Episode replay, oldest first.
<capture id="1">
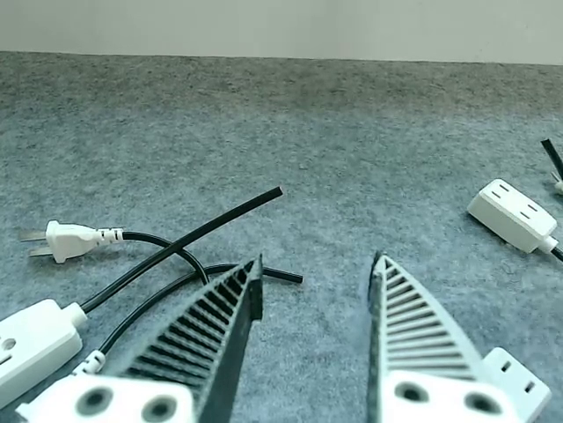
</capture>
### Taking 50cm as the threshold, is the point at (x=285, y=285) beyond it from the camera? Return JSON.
{"estimate": false}

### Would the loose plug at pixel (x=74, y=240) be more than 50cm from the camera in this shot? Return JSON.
{"estimate": false}

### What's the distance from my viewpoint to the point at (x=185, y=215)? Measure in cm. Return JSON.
{"estimate_cm": 26.9}

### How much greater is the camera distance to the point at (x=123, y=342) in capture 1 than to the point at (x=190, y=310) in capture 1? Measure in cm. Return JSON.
{"estimate_cm": 9.9}

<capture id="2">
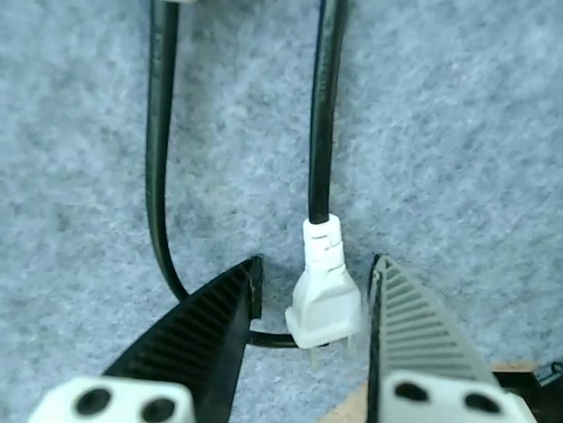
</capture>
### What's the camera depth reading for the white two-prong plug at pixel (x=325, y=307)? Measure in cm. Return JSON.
{"estimate_cm": 11.3}

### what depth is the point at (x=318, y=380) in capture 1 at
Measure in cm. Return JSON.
{"estimate_cm": 19.8}

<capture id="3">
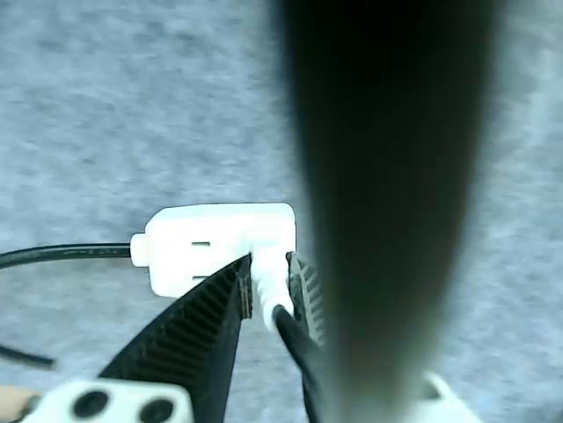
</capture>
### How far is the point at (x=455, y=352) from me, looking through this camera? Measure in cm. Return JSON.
{"estimate_cm": 17.8}

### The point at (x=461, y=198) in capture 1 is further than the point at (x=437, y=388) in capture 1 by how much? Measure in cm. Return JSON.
{"estimate_cm": 22.9}

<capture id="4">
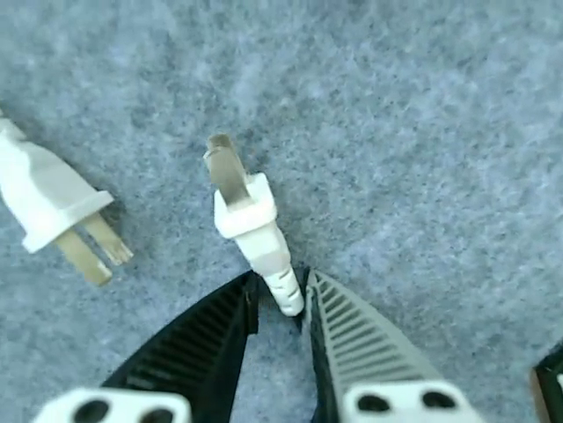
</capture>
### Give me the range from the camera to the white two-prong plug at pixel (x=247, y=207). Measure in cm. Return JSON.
{"estimate_cm": 10.2}

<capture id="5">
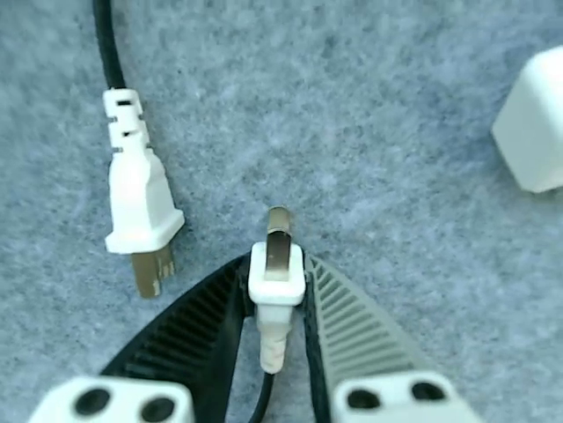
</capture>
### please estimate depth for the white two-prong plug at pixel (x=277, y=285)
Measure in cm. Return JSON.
{"estimate_cm": 11.1}

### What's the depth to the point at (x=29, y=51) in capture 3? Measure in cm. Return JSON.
{"estimate_cm": 12.4}

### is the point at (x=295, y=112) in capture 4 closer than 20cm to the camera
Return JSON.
{"estimate": true}

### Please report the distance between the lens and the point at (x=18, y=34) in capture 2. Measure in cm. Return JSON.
{"estimate_cm": 8.1}

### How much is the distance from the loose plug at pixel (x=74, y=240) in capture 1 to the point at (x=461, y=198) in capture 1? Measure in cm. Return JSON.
{"estimate_cm": 26.9}

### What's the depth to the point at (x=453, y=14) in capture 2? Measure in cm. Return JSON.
{"estimate_cm": 8.4}

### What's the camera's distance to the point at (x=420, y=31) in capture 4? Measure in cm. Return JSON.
{"estimate_cm": 10.0}

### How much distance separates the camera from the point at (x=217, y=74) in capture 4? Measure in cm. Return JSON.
{"estimate_cm": 10.5}

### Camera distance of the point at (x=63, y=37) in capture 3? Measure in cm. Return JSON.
{"estimate_cm": 12.3}

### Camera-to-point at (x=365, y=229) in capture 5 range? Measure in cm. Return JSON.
{"estimate_cm": 11.8}

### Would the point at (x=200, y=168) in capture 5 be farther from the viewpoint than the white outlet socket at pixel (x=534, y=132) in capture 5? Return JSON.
{"estimate": true}

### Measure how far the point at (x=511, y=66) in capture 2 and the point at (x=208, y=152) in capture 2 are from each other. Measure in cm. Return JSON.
{"estimate_cm": 7.3}

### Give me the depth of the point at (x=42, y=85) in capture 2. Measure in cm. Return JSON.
{"estimate_cm": 8.7}

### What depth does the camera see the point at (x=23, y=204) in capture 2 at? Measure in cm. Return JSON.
{"estimate_cm": 10.3}

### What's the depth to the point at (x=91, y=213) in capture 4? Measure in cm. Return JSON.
{"estimate_cm": 11.1}

